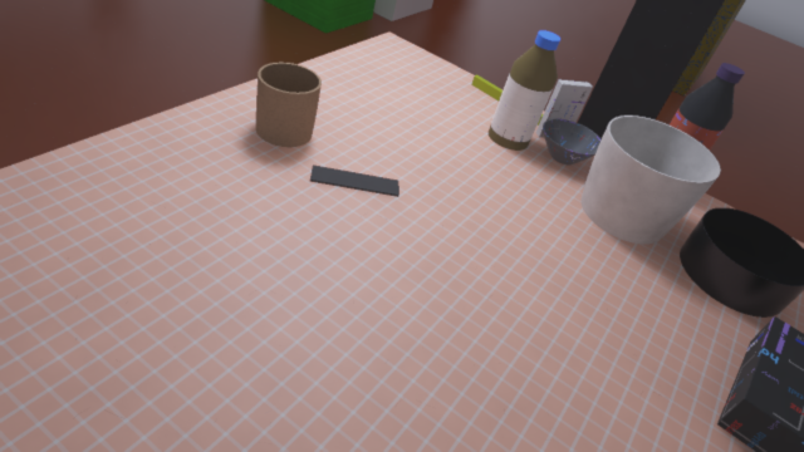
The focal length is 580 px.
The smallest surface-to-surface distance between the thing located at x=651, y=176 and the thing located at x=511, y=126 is 3.8 inches.
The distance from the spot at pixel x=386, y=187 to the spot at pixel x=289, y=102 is 5.9 inches.
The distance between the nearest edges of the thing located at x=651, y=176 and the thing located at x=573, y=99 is 4.3 inches.
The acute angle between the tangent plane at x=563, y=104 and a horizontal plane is 90°.
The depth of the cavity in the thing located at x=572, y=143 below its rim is 1.4 inches.
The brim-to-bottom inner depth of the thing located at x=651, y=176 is 4.1 inches.
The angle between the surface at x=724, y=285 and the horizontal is 88°.
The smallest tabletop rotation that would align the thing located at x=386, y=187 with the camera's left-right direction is 0°.
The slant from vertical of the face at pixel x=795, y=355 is 90°.
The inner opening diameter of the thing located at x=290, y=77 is 2.7 inches.
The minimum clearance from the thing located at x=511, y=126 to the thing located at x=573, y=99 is 1.0 inches.
